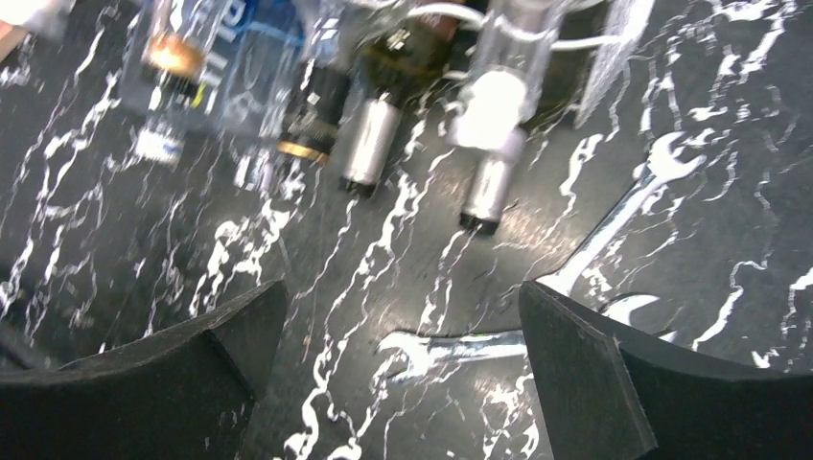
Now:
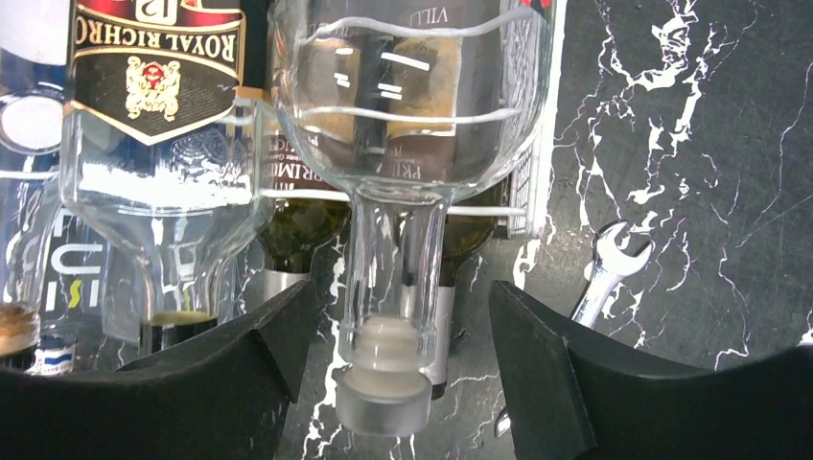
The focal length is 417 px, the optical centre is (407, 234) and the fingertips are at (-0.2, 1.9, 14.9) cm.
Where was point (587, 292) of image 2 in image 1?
[632, 189]
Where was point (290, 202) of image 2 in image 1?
[401, 41]
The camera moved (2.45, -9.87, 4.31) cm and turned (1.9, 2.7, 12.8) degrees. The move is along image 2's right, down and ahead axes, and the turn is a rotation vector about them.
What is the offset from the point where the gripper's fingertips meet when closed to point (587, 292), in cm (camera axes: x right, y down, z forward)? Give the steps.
In image 1: (632, 189)
Lens distortion: small
With the camera's turn undone = (632, 189) rotated by (-1.9, -2.7, -12.8) degrees = (593, 159)
Shift in y = 159 - 292 = -133 px
Pixels from centre = 159 - 234 = -75 px
Depth = (focal length × move down - pixels from centre × move ahead) / shift = (417 × (-9.87) - (-75) × 4.31) / (-133) = (-4115.79 - (-323.25)) / (-133) = -3792.54 / (-133) = 28.5 cm
Right of the camera = (x - centre x) × depth / focal length = (587 - 407) × 28.5 / 417 = 12.3 cm
Down from the camera = (y - centre y) × depth / focal length = (292 - 234) × 28.5 / 417 = 4.0 cm
From the fingertips = (right, down, depth) - fingertips = (12.3, 4.0, 28.5) - (-0.2, 1.9, 14.9) = (12.5, 2.1, 13.6) cm
Between the fingers? no
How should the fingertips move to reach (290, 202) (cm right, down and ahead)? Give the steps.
In image 1: (401, 41)
Lens distortion: small
With the camera's turn undone = (401, 41) rotated by (-1.9, -2.7, -12.8) degrees = (341, 65)
Shift in y = 65 - 202 = -137 px
Pixels from centre = 65 - 234 = -169 px
Depth = (focal length × move down - pixels from centre × move ahead) / shift = (417 × (-9.87) - (-169) × 4.31) / (-137) = (-4115.79 - (-728.39)) / (-137) = -3387.4 / (-137) = 24.7 cm
Right of the camera = (x - centre x) × depth / focal length = (290 - 407) × 24.7 / 417 = -6.9 cm
Down from the camera = (y - centre y) × depth / focal length = (202 - 234) × 24.7 / 417 = -1.9 cm
From the fingertips = (right, down, depth) - fingertips = (-6.9, -1.9, 24.7) - (-0.2, 1.9, 14.9) = (-6.7, -3.8, 9.8) cm
Between the fingers? no
